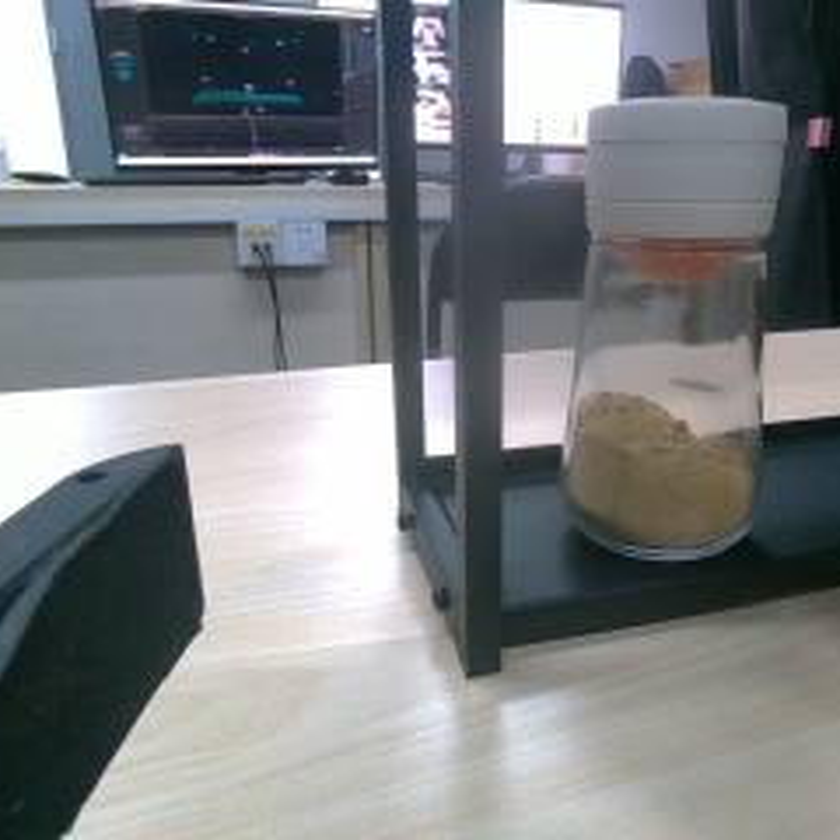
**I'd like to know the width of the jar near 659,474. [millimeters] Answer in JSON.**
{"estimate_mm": 67}

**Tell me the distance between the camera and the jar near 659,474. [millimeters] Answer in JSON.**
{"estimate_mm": 288}

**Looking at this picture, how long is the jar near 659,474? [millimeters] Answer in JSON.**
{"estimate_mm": 167}

